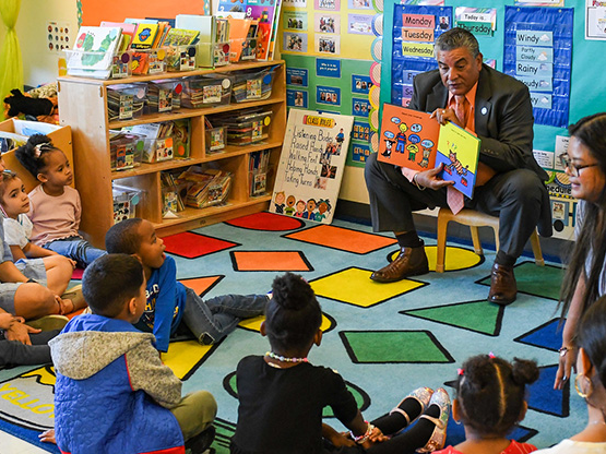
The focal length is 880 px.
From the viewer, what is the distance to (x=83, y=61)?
14.9ft

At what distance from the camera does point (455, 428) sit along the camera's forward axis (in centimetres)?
269

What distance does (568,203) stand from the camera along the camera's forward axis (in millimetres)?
4367

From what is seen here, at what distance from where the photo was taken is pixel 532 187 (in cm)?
384

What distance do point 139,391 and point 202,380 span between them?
70cm

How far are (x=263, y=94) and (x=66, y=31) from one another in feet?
6.62

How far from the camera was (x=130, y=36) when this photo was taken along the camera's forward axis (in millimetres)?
4591

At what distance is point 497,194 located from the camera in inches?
155

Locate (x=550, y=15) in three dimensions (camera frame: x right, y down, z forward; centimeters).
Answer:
(121, -103, 422)

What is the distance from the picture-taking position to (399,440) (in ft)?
8.06

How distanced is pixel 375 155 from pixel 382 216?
302 millimetres

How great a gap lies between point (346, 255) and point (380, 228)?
33cm

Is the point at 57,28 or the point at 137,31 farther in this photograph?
the point at 57,28

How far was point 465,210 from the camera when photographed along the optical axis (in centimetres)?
412

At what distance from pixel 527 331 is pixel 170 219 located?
2190 millimetres

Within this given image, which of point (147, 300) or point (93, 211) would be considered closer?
point (147, 300)

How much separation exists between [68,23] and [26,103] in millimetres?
889

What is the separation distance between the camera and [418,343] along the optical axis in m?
3.38

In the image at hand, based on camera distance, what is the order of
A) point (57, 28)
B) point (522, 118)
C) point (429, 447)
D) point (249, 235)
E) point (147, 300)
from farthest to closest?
point (57, 28), point (249, 235), point (522, 118), point (147, 300), point (429, 447)

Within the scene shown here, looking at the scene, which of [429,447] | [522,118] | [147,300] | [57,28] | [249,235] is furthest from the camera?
[57,28]

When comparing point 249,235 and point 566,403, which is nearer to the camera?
point 566,403

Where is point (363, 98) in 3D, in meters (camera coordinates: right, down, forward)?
(0.35, -0.74, 5.07)

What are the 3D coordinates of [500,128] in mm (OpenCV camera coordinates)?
(913, -457, 4018)
